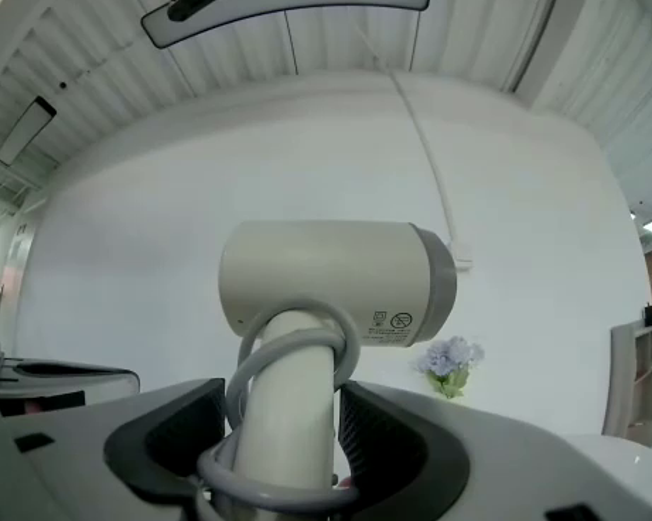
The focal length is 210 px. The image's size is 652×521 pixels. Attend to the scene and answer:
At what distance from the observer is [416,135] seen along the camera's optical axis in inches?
36.46

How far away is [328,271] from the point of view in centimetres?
10.8

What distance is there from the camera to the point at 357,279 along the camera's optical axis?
0.358 feet

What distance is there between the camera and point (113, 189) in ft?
2.979

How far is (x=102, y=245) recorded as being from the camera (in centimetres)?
77.1

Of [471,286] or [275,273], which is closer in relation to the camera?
[275,273]

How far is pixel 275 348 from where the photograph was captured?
85 mm

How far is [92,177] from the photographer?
987 millimetres

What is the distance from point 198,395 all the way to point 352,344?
75mm

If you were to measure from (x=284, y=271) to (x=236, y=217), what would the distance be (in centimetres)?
77.4

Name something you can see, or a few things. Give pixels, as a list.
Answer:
- grey cord (277, 347)

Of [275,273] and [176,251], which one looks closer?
[275,273]

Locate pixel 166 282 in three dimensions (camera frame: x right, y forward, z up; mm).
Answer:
(-632, 698, -81)

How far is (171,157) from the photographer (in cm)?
94.1

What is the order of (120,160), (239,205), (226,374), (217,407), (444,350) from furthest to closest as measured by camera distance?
(120,160) > (239,205) > (226,374) > (444,350) > (217,407)

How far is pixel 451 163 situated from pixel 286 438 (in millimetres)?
1101

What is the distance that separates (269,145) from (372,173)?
48.7 cm

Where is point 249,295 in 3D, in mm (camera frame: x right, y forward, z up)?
(-38, 102, -18)
